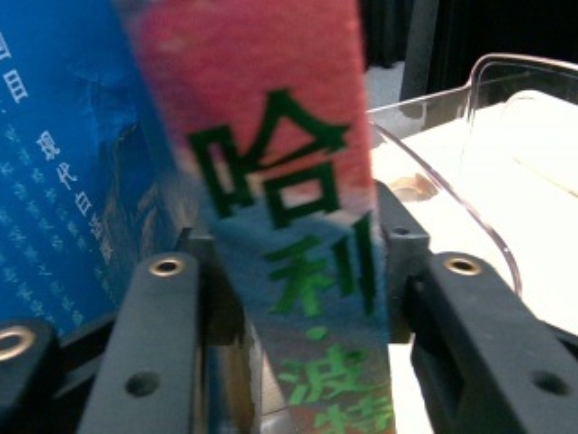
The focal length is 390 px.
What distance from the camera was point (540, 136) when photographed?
0.21 meters

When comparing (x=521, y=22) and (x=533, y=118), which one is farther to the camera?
(x=521, y=22)

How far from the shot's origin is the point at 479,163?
261 mm

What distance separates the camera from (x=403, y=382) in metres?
0.23

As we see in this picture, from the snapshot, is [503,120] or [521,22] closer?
[503,120]

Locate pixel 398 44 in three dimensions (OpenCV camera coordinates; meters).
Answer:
(0.648, -1.028, 2.365)

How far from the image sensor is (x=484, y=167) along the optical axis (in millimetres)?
258

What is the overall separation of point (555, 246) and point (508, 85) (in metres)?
0.09

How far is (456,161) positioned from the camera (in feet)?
0.90

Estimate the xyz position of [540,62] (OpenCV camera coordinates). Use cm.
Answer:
(12.6, -7.7, 20.2)

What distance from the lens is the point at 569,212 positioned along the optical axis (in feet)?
0.68

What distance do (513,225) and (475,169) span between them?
4.4cm

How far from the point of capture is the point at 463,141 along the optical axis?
267mm

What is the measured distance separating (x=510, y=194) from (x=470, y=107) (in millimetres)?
59

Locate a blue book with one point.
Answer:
(0, 181)

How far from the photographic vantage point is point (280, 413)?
0.736ft

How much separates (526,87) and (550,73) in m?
0.01
